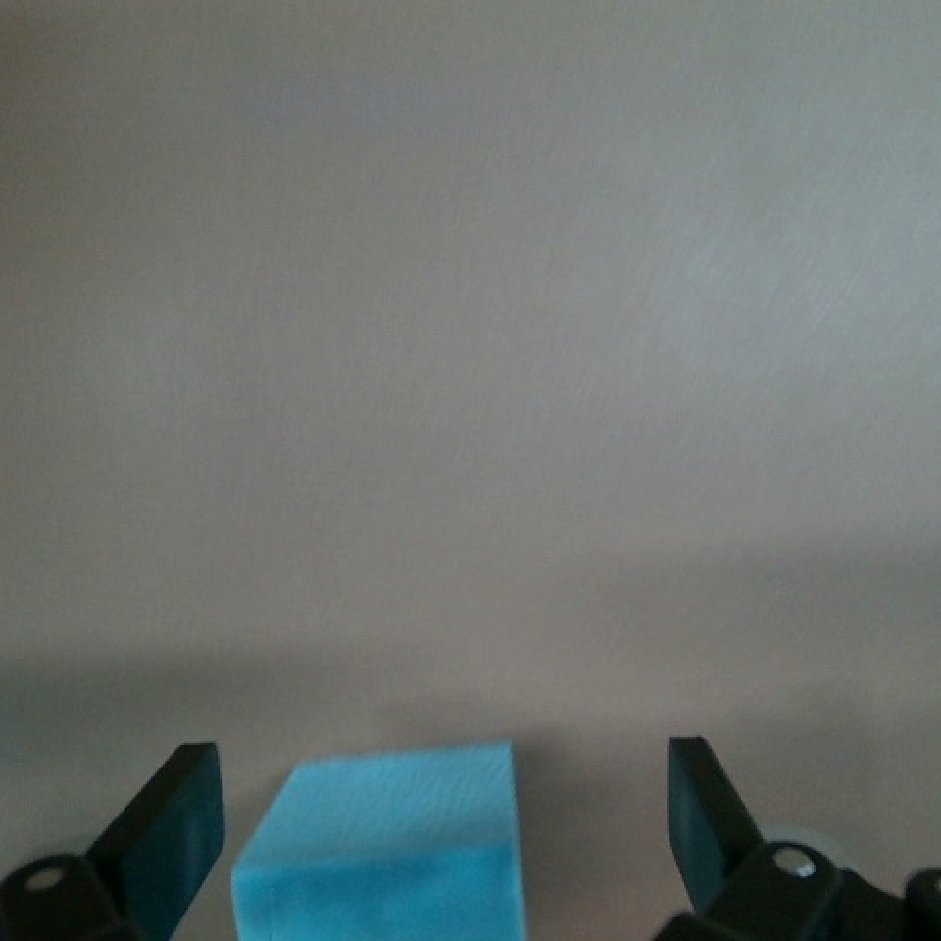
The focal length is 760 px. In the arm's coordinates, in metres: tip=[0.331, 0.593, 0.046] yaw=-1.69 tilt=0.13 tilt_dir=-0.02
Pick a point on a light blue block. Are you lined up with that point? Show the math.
Light blue block: pixel (381, 849)
Going straight down, the gripper lands at: (461, 687)
Offset right in the picture ≈ -0.014 m
Offset up in the picture ≈ -0.018 m
Picture right, in the arm's axes = (cos(yaw), sin(yaw)) = (cos(-1.69), sin(-1.69)) = (-0.119, -0.993)
Picture up, in the arm's axes = (-sin(yaw), cos(yaw)) = (0.993, -0.119)
Move = offset right × picture right + offset up × picture up = -0.014 × (-0.119, -0.993) + (-0.018) × (0.993, -0.119) = (-0.016, 0.016) m
Goal = tip + move = (0.331, 0.593) + (-0.016, 0.016) = (0.315, 0.609) m
Distance to move = √((-0.016)² + 0.016²) = 0.023 m
Lined up (within 0.02 m)? 0.023 ≥ 0.02, so no
